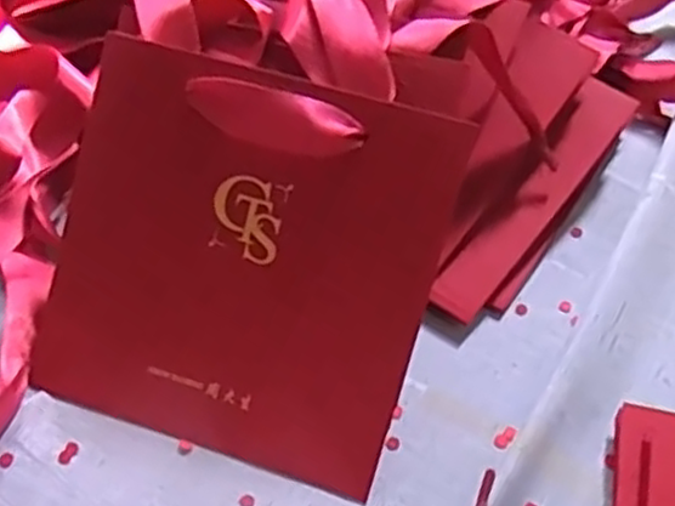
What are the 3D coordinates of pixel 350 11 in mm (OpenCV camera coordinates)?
(4, -88, 307)

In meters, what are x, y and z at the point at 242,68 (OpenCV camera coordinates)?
(-0.034, -0.066, 0.300)

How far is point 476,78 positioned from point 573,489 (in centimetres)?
17.2

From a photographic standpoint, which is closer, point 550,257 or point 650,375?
point 650,375

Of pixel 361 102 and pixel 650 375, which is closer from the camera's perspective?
pixel 361 102

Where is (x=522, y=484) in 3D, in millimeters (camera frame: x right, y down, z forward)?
(66, 84, 301)

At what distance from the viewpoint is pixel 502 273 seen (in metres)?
0.357

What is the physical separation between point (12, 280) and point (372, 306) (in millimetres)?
147

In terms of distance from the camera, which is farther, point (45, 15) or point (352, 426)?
point (45, 15)

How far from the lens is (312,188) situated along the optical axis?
0.974 ft

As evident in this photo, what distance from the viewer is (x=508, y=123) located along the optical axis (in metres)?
0.380

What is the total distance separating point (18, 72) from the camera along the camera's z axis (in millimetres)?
383

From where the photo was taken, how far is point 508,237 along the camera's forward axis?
364 mm

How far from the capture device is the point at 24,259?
1.151ft

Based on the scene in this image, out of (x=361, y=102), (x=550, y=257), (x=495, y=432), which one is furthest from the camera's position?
(x=550, y=257)

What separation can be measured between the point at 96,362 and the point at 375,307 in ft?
0.364

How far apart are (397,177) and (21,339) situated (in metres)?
0.155

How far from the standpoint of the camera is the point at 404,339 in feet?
1.000

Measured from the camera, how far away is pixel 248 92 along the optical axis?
295mm

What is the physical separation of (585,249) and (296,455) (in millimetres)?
169

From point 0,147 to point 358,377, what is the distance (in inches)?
7.47

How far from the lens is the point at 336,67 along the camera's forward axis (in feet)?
0.970

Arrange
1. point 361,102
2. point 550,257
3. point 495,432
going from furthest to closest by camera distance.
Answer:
point 550,257, point 495,432, point 361,102
